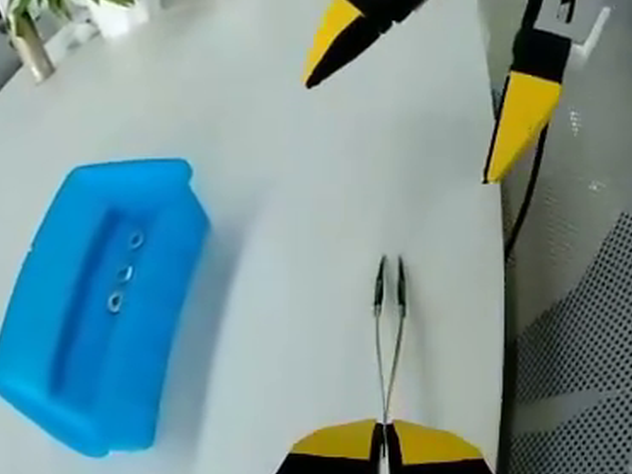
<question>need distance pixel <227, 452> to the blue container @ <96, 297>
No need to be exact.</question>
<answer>15 centimetres</answer>
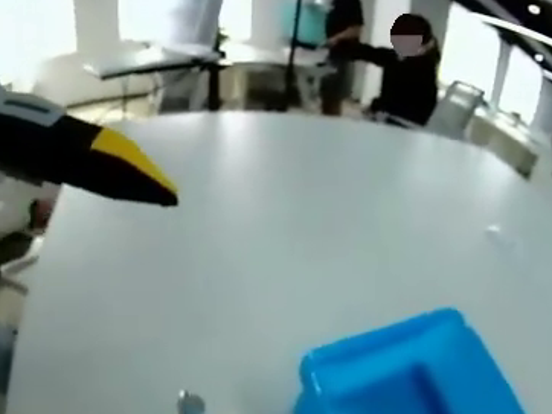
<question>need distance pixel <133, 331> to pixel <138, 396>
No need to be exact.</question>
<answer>5 centimetres</answer>
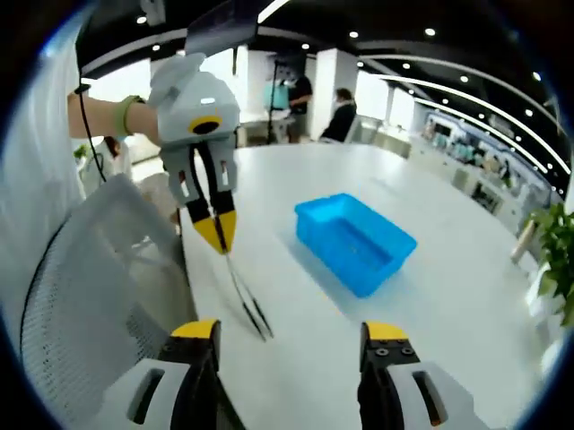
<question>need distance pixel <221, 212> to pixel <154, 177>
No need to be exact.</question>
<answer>104 centimetres</answer>
